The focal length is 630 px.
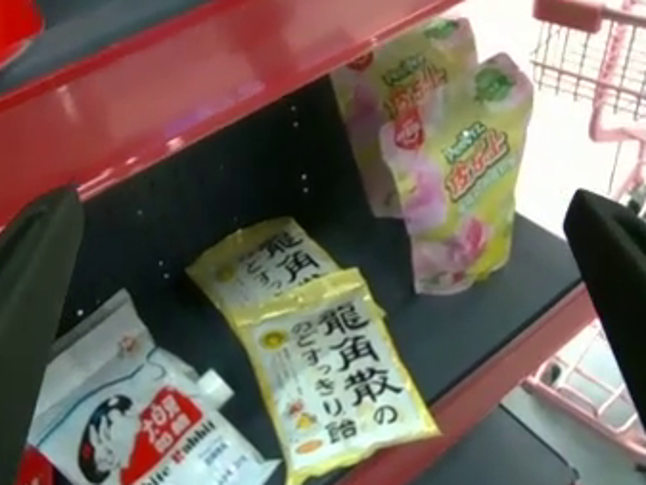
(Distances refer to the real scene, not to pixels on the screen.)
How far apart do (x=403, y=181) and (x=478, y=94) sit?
0.369 feet

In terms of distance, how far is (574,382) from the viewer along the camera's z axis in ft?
3.422

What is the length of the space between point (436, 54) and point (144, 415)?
45.5 centimetres

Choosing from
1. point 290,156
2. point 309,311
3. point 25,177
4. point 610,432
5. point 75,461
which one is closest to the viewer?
point 25,177

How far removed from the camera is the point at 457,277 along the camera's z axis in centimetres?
63.1

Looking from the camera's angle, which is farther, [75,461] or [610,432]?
[610,432]

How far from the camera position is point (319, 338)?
0.589m

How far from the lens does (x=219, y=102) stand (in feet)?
0.734

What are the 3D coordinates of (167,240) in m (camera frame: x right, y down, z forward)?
(-0.163, -0.001, 0.657)

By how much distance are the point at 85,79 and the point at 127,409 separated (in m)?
0.392

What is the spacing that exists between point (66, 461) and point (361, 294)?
0.987 feet

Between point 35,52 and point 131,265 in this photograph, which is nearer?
point 35,52

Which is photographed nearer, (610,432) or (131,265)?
(131,265)

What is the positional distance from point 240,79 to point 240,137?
17.16 inches

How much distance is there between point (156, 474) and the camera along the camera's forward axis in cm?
50.0

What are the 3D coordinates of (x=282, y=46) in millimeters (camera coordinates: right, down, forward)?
(-15, -72, 233)

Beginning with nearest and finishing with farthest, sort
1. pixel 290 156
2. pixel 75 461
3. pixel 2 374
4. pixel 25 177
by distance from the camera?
1. pixel 2 374
2. pixel 25 177
3. pixel 75 461
4. pixel 290 156

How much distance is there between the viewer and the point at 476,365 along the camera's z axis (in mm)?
591

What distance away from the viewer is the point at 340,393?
546 mm

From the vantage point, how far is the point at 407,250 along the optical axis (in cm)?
68.8

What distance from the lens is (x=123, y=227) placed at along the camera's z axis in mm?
616

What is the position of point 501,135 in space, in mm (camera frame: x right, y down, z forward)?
(161, -97, 587)

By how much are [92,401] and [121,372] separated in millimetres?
34
